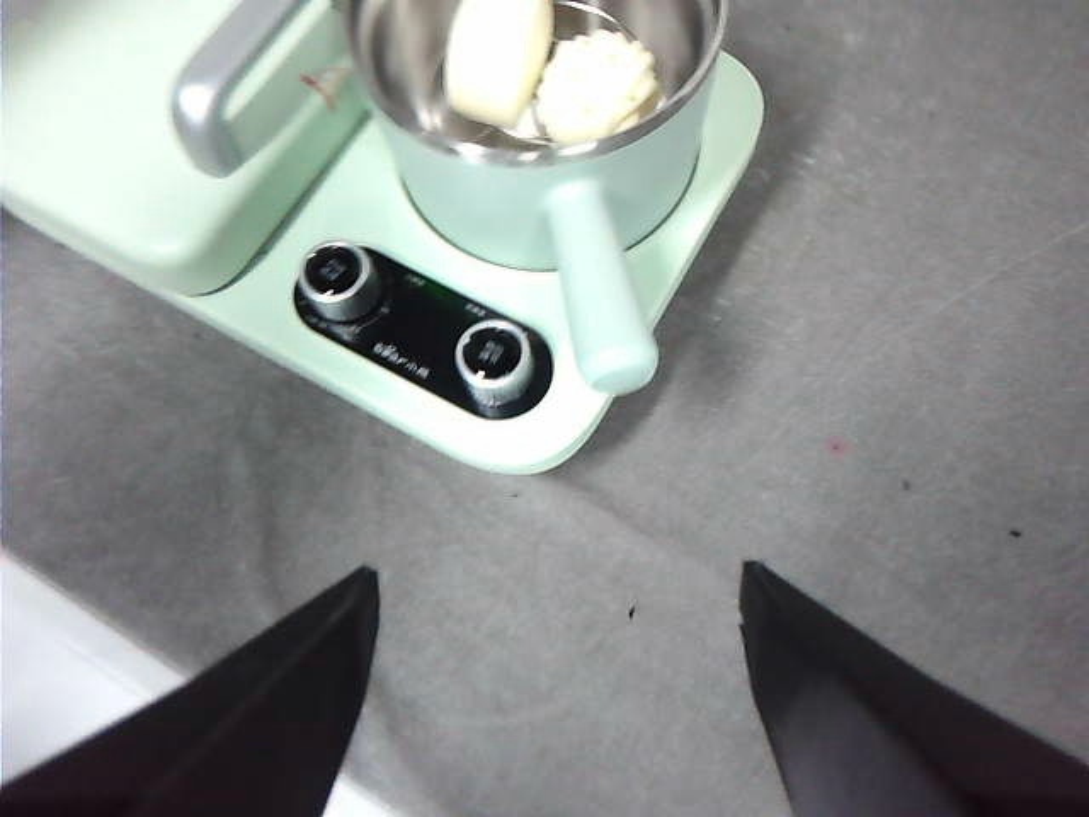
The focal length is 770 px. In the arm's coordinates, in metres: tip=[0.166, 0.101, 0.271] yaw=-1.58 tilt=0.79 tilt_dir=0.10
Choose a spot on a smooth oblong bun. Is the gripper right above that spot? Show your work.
Smooth oblong bun: at (497, 57)
Going straight down, the gripper lands at: (610, 692)
Error right in the image ~ -0.039 m
Error up in the image ~ 0.242 m
Image right, in the arm's axes = (cos(yaw), sin(yaw)) = (cos(-1.58), sin(-1.58)) = (-0.009, -1.000)
Image up, in the arm's axes = (-sin(yaw), cos(yaw)) = (1.000, -0.009)
Move = error right * image right + error up * image up = -0.039 * (-0.009, -1.000) + 0.242 * (1.000, -0.009) = (0.242, 0.037) m
New position = tip + move = (0.166, 0.101) + (0.242, 0.037) = (0.408, 0.138) m
Distance to move = sqrt(0.242**2 + 0.037**2) = 0.245 m
Lined up (within 0.02 m)? 0.245 >= 0.02, so no
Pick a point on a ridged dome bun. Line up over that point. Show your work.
Ridged dome bun: at (594, 82)
Going straight down, the gripper lands at: (610, 692)
Error right in the image ~ 0.001 m
Error up in the image ~ 0.235 m
Image right, in the arm's axes = (cos(yaw), sin(yaw)) = (cos(-1.58), sin(-1.58)) = (-0.009, -1.000)
Image up, in the arm's axes = (-sin(yaw), cos(yaw)) = (1.000, -0.009)
Move = error right * image right + error up * image up = 0.001 * (-0.009, -1.000) + 0.235 * (1.000, -0.009) = (0.235, -0.003) m
New position = tip + move = (0.166, 0.101) + (0.235, -0.003) = (0.401, 0.098) m
Distance to move = sqrt(0.235**2 + (-0.003)**2) = 0.235 m
Lined up before the move (within 0.02 m)? 0.235 >= 0.02, so no
